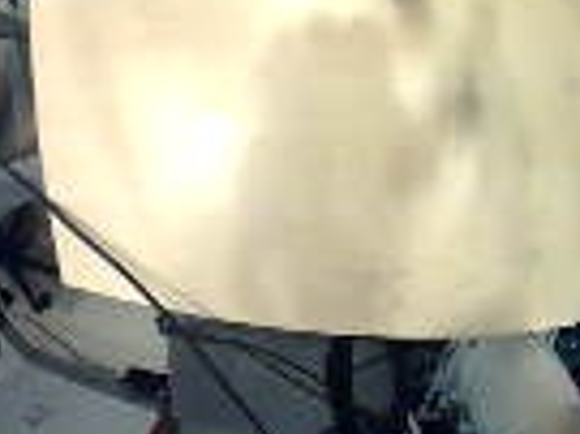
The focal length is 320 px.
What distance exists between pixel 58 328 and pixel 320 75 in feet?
5.83

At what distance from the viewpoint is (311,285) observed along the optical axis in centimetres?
23.6

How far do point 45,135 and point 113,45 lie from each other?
101mm

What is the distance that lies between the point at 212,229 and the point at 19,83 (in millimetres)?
1265

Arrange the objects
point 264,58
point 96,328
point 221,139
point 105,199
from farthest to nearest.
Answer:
point 96,328, point 105,199, point 221,139, point 264,58

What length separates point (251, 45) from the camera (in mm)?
177

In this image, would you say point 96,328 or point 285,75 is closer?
point 285,75

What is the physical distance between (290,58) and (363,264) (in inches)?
5.63

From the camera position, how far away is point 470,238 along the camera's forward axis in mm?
217

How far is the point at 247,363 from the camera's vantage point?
0.48m

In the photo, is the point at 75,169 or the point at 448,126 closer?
the point at 448,126

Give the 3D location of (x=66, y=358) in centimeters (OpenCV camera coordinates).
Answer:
(-115.7, 84.4, 143.1)

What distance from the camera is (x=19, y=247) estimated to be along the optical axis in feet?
3.53

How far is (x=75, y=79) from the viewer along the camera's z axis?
18.7cm

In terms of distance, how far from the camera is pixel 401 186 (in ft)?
0.68

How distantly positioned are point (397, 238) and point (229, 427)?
53.2cm

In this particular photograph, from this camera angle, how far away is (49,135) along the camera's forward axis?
20.4 centimetres

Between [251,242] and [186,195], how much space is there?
56 millimetres

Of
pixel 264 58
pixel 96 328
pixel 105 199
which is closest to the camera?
pixel 264 58

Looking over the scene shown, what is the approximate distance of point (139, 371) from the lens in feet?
4.58

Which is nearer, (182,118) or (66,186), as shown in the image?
(182,118)

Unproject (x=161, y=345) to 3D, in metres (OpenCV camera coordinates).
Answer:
(-0.532, 0.588, 1.306)

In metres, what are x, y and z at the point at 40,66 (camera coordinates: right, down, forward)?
(-0.191, -0.117, 0.182)
